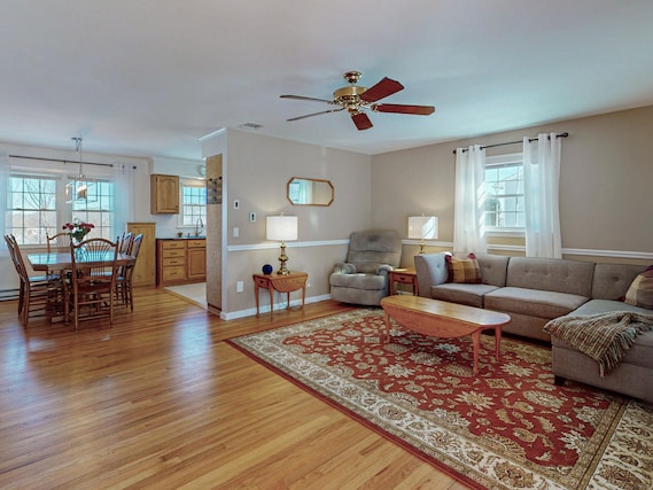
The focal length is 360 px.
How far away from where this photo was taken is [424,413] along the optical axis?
7.75ft

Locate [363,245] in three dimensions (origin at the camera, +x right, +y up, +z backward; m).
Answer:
(0.60, 0.00, -5.87)

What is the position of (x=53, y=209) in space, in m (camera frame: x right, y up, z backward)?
(-4.57, 0.59, -5.91)

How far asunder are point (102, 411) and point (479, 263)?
167 inches

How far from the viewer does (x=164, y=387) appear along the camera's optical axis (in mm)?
2701

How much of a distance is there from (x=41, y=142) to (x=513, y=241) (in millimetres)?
6859

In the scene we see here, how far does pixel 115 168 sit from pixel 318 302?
438 cm

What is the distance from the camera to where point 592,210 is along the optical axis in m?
4.06

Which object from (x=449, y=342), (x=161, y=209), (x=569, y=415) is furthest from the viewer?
(x=161, y=209)

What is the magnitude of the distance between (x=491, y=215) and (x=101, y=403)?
4763 mm

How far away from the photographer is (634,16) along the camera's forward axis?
2.07m

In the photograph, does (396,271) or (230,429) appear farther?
(396,271)

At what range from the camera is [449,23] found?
2.12 meters

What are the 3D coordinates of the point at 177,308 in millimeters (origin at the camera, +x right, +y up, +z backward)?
(-2155, -911, -5126)

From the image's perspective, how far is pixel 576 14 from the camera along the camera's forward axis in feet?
6.71

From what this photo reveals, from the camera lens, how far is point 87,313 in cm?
472

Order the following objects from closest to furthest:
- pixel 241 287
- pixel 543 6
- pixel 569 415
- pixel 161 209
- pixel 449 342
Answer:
pixel 543 6
pixel 569 415
pixel 449 342
pixel 241 287
pixel 161 209

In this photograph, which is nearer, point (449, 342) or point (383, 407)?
point (383, 407)

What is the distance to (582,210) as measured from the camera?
163 inches

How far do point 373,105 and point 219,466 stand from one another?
2.68 m

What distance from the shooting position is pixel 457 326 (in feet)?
9.90

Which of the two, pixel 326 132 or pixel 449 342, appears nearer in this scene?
pixel 449 342

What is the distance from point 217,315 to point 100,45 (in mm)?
3303
